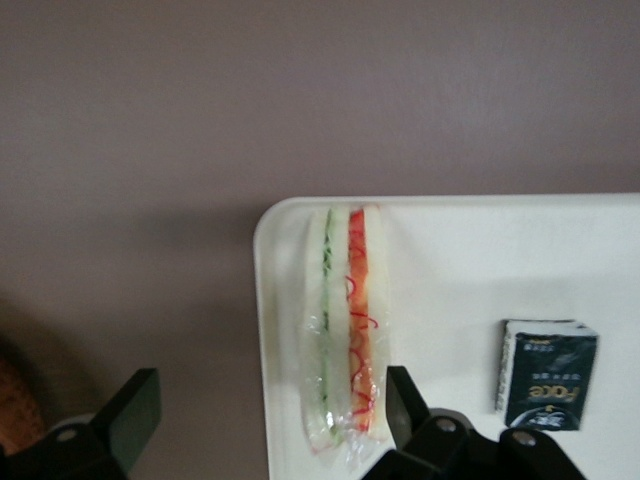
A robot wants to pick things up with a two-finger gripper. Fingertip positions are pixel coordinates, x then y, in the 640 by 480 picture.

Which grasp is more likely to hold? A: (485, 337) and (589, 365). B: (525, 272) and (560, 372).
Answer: A

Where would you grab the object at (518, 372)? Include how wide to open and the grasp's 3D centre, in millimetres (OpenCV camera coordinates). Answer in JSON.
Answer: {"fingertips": [[477, 360], [594, 375]], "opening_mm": 84, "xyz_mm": [156, 90, 283]}

